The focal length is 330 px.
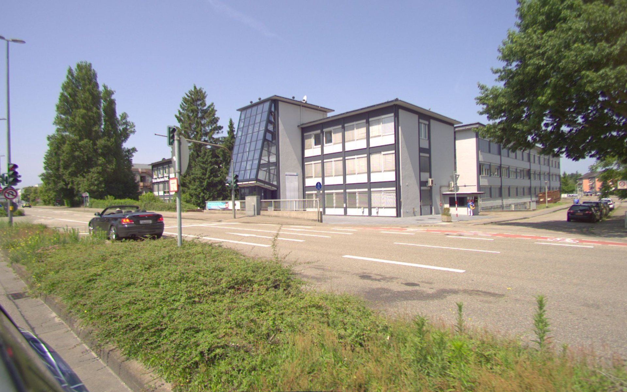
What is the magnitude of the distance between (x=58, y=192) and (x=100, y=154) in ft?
46.6

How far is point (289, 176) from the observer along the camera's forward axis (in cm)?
3910

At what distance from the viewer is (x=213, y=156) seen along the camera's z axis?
4815cm

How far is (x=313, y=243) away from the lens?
1142cm

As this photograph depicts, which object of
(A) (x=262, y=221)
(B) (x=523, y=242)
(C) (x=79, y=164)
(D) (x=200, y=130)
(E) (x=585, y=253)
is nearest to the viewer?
(E) (x=585, y=253)

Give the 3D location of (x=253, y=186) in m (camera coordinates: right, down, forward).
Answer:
(-6.30, -0.96, 37.15)

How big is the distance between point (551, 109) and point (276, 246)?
1787 centimetres

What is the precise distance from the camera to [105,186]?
74237 millimetres

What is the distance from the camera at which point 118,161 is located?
7764 centimetres

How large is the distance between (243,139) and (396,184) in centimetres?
2110

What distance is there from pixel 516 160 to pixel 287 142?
46900 mm

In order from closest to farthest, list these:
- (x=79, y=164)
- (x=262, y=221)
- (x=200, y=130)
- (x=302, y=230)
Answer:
(x=302, y=230)
(x=262, y=221)
(x=200, y=130)
(x=79, y=164)

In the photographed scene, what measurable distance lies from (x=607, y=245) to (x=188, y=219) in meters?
26.5

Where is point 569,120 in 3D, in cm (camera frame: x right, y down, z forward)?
(1848, -514, 2305)

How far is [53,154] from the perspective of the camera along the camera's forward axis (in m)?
70.1

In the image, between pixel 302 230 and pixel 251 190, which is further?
pixel 251 190

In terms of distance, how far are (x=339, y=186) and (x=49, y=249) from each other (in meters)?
30.3

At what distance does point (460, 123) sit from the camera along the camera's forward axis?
133 ft

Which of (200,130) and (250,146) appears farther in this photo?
(200,130)

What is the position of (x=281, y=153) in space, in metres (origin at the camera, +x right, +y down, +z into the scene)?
(-3.19, -4.72, 38.32)

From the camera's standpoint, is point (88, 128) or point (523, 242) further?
point (88, 128)

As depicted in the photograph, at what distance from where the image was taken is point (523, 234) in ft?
48.9

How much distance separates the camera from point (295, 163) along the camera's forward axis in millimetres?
39863
